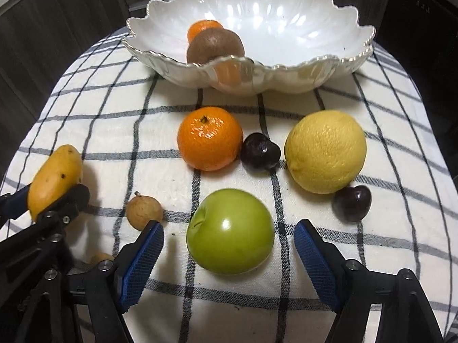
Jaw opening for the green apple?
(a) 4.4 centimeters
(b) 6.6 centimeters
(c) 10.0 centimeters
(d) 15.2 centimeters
(a) 4.4 centimeters
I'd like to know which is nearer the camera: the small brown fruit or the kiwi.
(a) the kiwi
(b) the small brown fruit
(b) the small brown fruit
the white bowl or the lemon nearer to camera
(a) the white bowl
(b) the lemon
(b) the lemon
